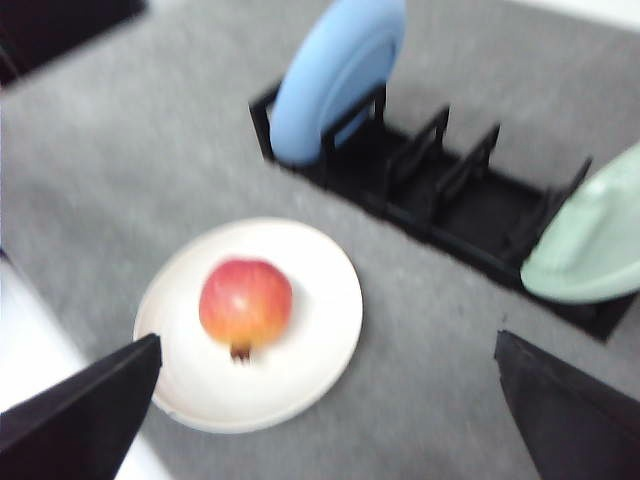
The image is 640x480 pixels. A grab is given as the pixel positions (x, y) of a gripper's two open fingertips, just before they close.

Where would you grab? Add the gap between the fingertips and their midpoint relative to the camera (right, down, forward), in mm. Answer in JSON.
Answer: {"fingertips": [[195, 303], [297, 300]], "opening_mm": 88, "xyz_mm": [-70, 53, 384]}

